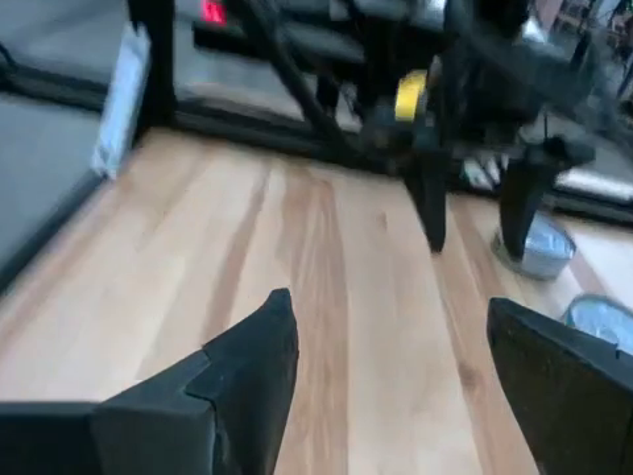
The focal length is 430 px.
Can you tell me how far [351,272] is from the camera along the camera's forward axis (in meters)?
0.40

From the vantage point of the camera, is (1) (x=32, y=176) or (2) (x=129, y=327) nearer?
(2) (x=129, y=327)

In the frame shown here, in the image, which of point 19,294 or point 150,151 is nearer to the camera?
point 19,294

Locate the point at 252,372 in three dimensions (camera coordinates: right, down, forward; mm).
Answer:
(-10, 22, 72)

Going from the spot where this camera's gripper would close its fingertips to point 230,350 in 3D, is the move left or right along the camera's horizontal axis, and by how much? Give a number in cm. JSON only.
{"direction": "left", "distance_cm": 3.6}

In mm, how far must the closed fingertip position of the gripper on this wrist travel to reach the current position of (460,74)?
212

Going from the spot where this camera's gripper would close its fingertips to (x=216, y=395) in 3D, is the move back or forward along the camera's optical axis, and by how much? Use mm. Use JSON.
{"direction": "back", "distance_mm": 46}

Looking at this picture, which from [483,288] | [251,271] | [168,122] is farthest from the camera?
[168,122]

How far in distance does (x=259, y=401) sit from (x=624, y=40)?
5458mm

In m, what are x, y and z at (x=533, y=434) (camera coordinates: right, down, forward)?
(0.043, 0.039, 0.081)

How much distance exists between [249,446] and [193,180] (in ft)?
1.38

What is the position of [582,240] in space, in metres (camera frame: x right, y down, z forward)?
(0.348, 0.004, 0.527)

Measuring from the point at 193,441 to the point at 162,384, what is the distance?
0.01 m

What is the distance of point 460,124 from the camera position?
0.935ft

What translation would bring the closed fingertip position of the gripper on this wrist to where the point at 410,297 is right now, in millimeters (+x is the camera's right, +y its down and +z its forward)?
(64, 35, 274)

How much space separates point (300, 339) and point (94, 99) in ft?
1.26

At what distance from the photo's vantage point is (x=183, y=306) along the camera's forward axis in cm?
33.0

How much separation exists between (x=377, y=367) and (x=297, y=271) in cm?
11.3

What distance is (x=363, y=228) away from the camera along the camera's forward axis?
1.488 feet

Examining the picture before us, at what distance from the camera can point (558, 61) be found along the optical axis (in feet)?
0.81

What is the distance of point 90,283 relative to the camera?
13.07 inches

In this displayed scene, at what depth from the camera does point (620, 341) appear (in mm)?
335

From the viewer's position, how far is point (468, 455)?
27.1 cm

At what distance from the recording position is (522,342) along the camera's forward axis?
83 mm

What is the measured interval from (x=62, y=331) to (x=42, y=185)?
17.7 cm

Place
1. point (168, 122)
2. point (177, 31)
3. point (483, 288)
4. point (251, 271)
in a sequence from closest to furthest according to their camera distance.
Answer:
point (251, 271), point (483, 288), point (177, 31), point (168, 122)

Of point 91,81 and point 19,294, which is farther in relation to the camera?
point 91,81
